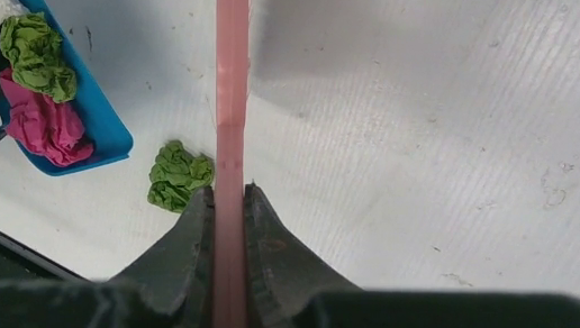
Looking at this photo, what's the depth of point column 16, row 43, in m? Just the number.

0.237

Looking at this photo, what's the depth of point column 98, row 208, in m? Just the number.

0.395

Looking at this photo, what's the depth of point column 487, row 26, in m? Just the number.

0.247

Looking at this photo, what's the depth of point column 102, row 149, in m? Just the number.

0.292

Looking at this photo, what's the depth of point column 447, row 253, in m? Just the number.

0.308

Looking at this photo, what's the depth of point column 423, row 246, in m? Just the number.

0.312

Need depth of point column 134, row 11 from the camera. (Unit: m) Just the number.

0.305

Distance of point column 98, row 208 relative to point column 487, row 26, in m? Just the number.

0.316

